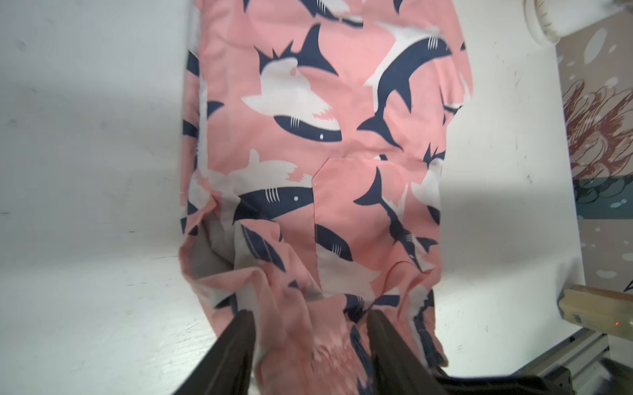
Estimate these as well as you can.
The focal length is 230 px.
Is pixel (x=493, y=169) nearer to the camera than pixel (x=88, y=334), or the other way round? pixel (x=88, y=334)
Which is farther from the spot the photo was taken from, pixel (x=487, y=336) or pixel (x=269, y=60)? pixel (x=487, y=336)
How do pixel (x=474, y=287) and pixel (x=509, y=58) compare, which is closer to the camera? pixel (x=474, y=287)
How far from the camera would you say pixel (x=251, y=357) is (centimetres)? about 8.6 cm
